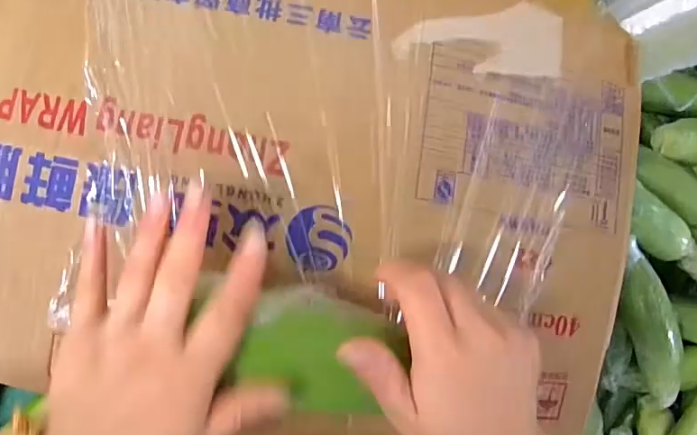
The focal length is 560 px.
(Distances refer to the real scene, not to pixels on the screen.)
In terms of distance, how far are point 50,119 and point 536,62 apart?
0.333 m

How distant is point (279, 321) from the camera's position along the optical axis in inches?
11.47

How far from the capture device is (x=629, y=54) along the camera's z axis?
1.311 ft

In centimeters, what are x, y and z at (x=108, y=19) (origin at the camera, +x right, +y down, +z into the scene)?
(-14.9, -12.6, 31.2)

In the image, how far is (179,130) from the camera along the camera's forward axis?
32.2cm

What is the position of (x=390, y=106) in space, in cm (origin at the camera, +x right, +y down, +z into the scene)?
(2.8, -7.1, 35.4)

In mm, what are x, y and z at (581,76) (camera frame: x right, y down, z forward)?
(180, -102, 387)

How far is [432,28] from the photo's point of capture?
0.360m

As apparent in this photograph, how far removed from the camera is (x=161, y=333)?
0.837ft

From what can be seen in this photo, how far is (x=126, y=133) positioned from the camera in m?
0.312

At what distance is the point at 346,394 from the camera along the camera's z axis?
0.945 ft

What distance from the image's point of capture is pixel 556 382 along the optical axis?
0.378 metres

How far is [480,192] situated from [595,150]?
10.7 centimetres

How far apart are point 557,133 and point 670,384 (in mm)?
411

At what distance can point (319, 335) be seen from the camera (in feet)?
0.963
